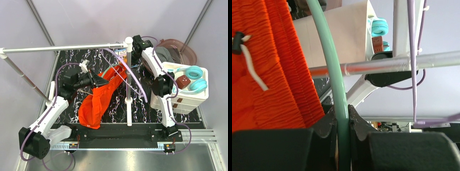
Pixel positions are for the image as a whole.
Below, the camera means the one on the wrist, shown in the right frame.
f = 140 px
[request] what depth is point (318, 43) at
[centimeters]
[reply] It's 45.3 cm away.
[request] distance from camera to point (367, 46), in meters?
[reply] 0.418 m from the camera.
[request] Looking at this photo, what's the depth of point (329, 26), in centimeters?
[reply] 42.8 cm or so.
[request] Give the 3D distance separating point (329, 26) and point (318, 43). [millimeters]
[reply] Best guess: 66 mm.
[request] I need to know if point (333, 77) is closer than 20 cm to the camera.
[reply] Yes.
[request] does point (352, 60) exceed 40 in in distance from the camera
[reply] No.
